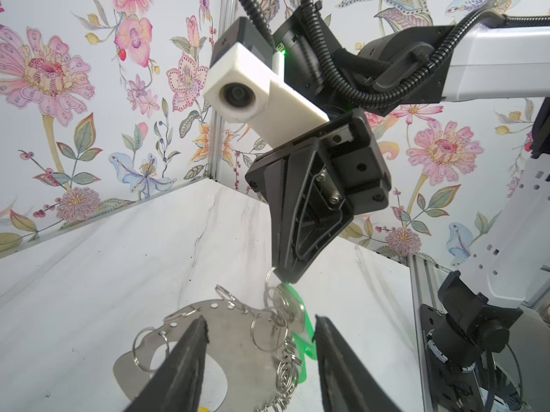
### Farther one, the spot at [60, 238] or the spot at [147, 125]?
The spot at [147, 125] is further away.

### is the spot at [43, 386] nearer to camera compared to the spot at [169, 197]
yes

### how far behind the spot at [312, 380], depth-wise, is the spot at [68, 266]?
About 0.057 m further away.

### What's the depth to the spot at [463, 31]?
Around 0.201 m.

### how far between the spot at [68, 266] and the spot at [312, 380]
Best guess: 0.460 m.

